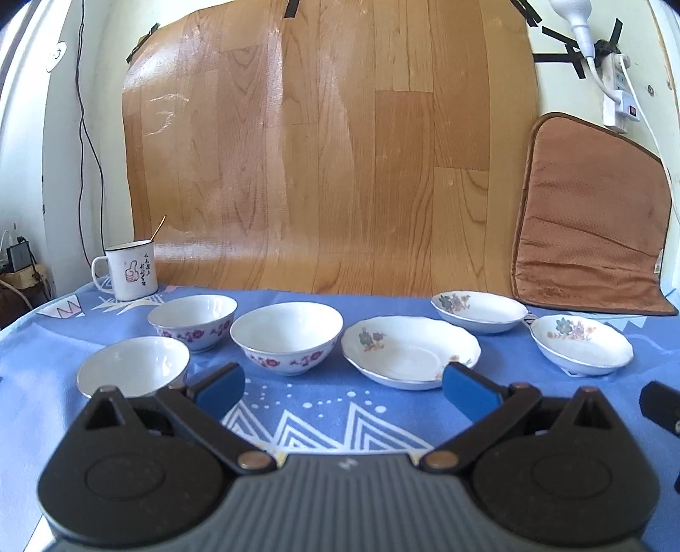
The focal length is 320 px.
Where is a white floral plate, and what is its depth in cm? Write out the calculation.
Position in the image: (398, 351)
Edge pixels: (342, 349), (478, 357)
Apparent size = √((478 - 342)² + (357 - 349)²) = 136 px
Real size ≈ 11.0 cm
Distance from the camera = focal length · real size / apparent size = 320 · 11.0 / 136 = 25.9 cm
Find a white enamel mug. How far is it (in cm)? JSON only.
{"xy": [131, 263], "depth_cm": 40.8}
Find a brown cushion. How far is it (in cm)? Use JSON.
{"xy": [596, 196], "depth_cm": 38.6}
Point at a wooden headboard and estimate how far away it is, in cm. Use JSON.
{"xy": [343, 146], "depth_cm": 45.1}
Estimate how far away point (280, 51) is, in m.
0.402
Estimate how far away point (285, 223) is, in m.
0.505
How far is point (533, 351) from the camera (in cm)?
27.1
